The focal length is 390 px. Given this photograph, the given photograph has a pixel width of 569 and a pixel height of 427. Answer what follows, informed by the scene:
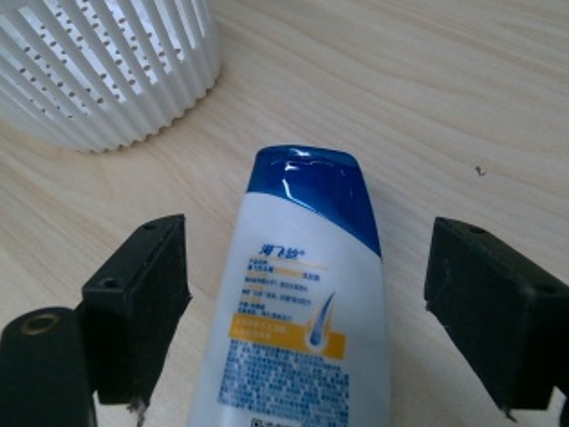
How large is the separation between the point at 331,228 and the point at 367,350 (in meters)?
0.039

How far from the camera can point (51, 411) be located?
0.153 feet

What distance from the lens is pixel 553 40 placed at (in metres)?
0.194

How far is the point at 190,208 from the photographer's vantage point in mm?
177

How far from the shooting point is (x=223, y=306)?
0.420 feet

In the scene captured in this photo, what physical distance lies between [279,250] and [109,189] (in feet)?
0.343

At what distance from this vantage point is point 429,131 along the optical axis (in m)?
0.181

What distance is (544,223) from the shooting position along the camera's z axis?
0.521ft

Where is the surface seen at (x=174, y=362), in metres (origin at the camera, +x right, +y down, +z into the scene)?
(-0.043, 0.058, 0.151)

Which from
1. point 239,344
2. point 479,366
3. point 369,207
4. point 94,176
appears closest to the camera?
point 479,366

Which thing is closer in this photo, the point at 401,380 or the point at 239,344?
the point at 239,344

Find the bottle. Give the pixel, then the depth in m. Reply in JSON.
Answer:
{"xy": [302, 303], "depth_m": 0.121}

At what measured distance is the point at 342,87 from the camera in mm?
196

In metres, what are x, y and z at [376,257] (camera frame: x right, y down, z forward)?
(0.030, 0.015, 0.132)

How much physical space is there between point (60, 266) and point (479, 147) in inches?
7.63

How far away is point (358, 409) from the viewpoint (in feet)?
0.371

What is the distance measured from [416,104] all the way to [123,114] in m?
0.134

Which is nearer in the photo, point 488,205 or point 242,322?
point 242,322
